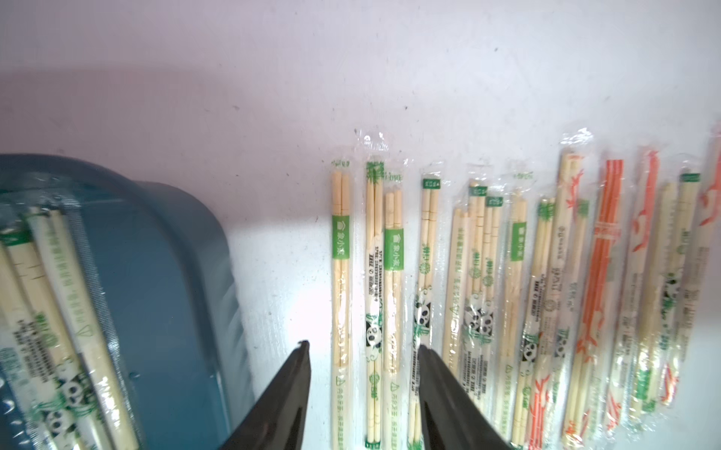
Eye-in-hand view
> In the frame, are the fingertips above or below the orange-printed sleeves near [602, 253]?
below
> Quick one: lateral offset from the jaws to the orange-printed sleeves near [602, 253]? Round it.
18 centimeters right
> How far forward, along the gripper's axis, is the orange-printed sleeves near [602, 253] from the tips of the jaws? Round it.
10 centimeters
